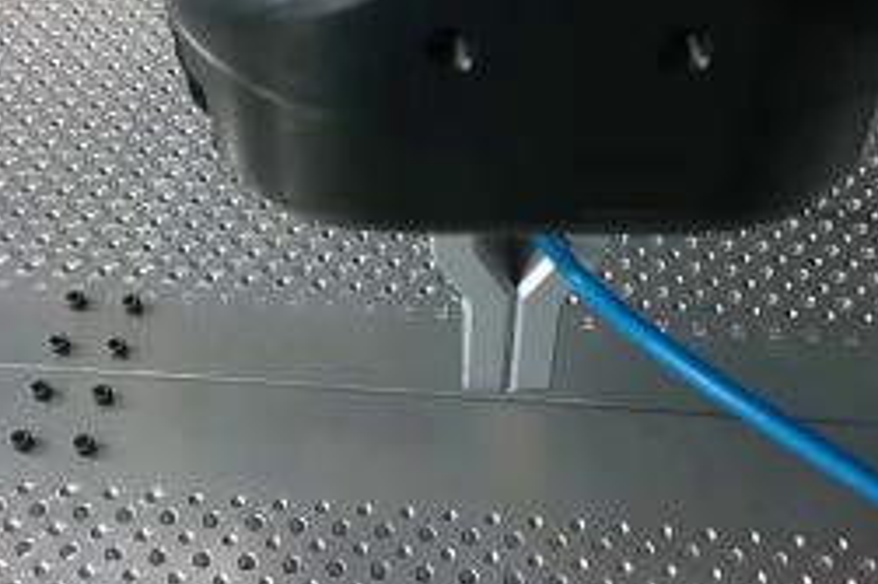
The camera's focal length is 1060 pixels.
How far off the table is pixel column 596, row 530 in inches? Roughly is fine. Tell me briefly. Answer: Its height is 0in.
